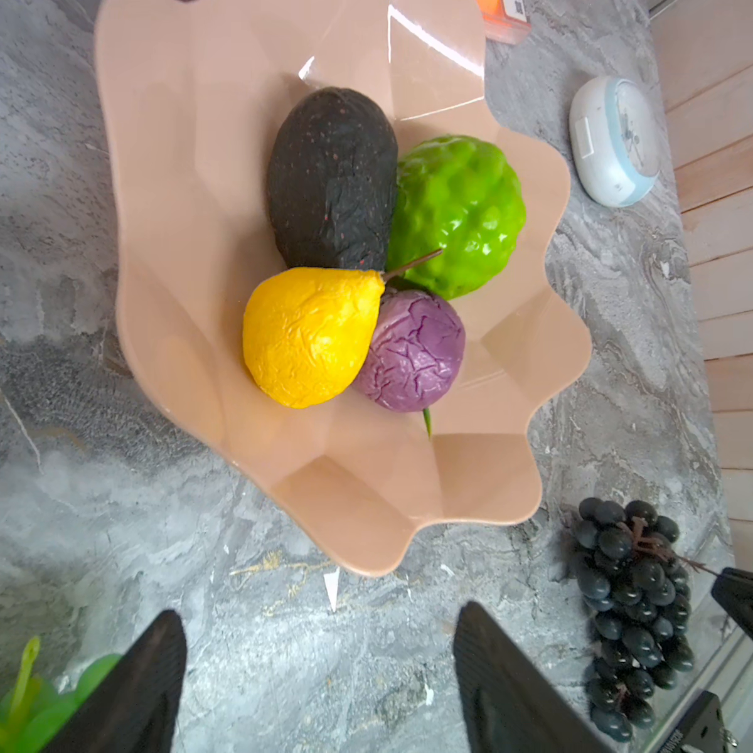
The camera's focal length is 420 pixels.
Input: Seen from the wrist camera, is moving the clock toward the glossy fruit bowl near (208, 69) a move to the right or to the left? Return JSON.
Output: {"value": "left"}
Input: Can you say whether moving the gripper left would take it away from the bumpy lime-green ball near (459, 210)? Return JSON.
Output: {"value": true}
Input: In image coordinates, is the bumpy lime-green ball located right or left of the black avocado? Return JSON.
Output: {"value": "right"}
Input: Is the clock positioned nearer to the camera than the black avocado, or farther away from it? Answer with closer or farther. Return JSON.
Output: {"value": "farther"}
